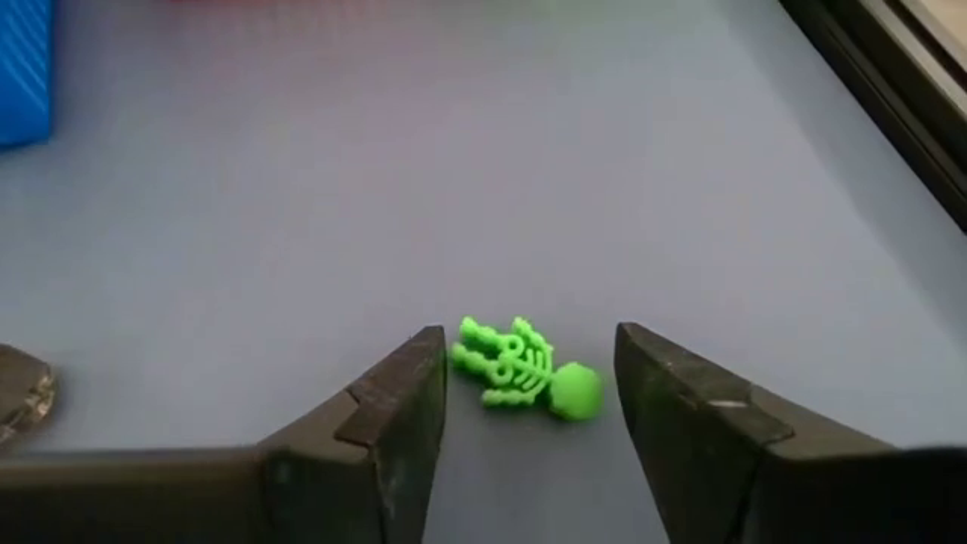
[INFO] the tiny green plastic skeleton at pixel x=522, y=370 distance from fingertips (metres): 0.004
